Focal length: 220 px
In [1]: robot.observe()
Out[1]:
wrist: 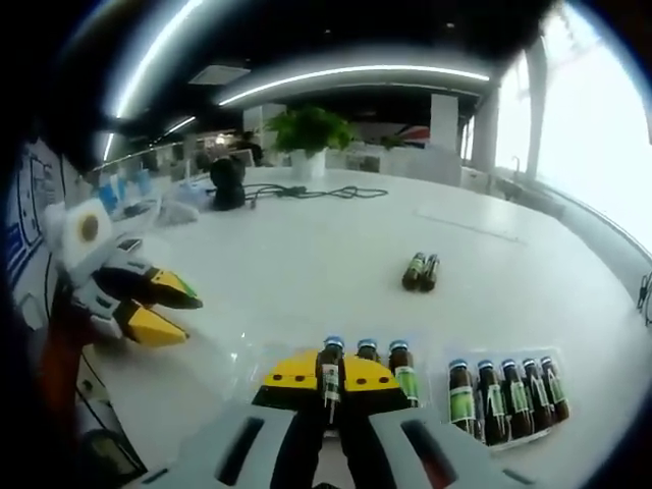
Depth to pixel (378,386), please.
7.4 centimetres.
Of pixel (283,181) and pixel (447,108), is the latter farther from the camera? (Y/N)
Y.
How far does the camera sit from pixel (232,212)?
47.0 centimetres.
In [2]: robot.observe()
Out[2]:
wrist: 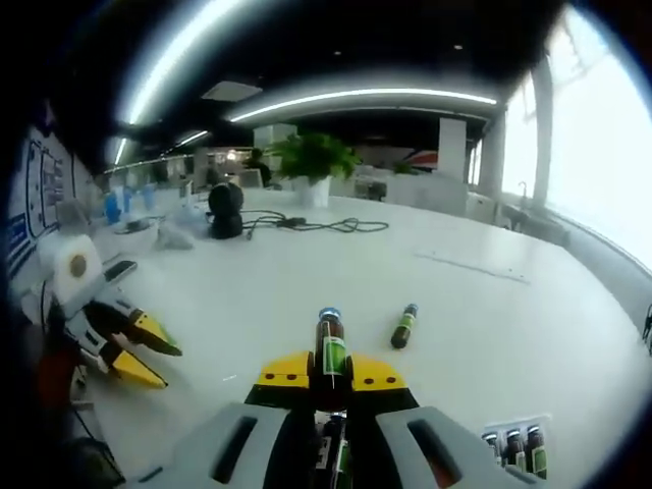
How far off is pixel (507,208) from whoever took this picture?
168.2 centimetres.
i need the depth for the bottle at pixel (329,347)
10.3 centimetres.
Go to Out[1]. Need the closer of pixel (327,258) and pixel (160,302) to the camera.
Pixel (160,302).
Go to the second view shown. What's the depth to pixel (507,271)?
37.5 centimetres.
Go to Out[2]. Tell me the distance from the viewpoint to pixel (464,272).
37.3 centimetres.
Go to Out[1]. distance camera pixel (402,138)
435.1 centimetres.
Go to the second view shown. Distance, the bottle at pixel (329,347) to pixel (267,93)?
497.3 centimetres.
